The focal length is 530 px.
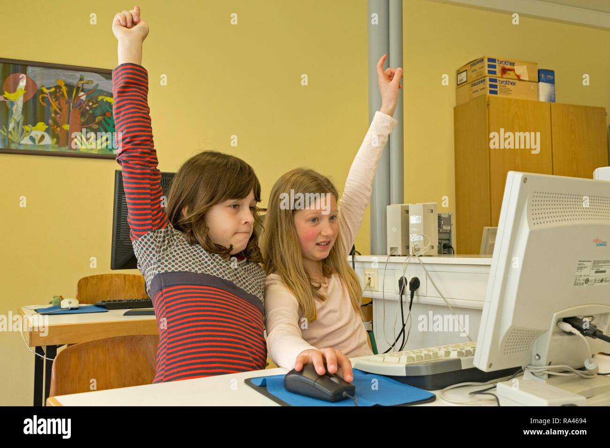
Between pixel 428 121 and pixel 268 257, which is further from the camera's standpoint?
pixel 428 121

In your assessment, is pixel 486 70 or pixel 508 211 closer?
pixel 508 211

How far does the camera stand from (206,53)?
361 cm

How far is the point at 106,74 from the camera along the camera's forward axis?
335 centimetres

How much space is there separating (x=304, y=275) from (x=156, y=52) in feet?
8.61

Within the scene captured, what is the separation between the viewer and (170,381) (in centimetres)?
104

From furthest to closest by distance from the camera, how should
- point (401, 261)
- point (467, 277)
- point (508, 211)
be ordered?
point (401, 261) > point (467, 277) > point (508, 211)

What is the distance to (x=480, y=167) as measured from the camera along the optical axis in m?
4.03

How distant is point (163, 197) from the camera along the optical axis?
1.43 metres

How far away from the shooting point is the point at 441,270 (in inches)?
80.4

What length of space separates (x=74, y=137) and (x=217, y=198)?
2.38 m

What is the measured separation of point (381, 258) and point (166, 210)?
1.25 metres

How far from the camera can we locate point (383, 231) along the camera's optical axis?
2650 millimetres

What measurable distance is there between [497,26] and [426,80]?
0.92 metres

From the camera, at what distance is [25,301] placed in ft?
10.3

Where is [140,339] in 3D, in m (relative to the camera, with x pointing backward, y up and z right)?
(-1.36, -0.30, -0.43)

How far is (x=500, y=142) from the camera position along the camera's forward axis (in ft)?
13.0

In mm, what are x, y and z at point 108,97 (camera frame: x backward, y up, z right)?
(-3344, 806, -1247)

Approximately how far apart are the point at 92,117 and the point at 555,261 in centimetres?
311

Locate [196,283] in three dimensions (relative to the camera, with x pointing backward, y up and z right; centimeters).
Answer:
(-117, -13, -24)

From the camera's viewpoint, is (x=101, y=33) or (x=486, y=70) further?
(x=486, y=70)

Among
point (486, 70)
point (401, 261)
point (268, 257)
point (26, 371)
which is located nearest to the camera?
point (268, 257)

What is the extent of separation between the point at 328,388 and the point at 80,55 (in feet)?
10.4
